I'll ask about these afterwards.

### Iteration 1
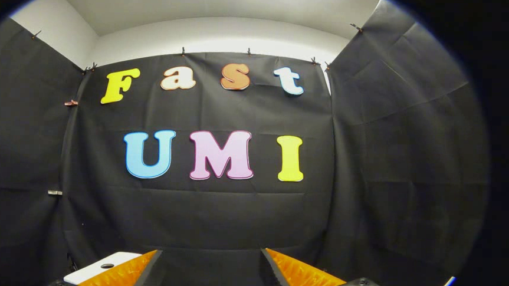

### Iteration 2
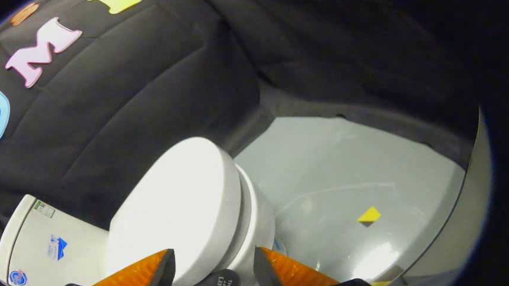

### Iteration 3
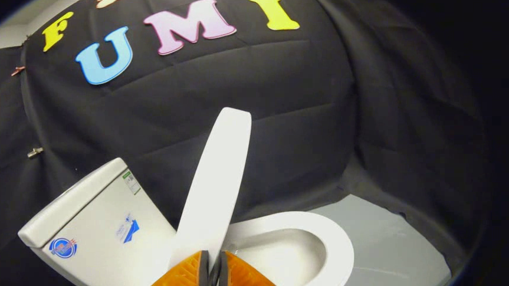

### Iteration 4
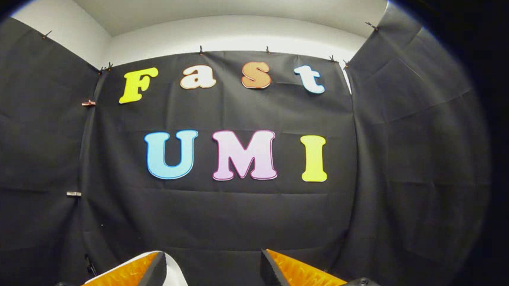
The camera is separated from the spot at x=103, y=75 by 129 centimeters.
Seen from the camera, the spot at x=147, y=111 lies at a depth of 112 centimeters.
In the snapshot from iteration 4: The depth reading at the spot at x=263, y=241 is 90 centimeters.
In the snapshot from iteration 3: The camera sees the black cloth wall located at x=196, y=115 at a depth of 77 centimeters.
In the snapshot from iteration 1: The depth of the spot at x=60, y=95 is 85 centimeters.
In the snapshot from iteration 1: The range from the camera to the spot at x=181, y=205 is 91 centimeters.
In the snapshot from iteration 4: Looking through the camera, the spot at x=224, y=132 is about 112 centimeters away.
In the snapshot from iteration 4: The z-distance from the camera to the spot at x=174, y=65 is 136 centimeters.
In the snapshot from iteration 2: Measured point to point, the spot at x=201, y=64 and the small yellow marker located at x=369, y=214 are 86 centimeters apart.
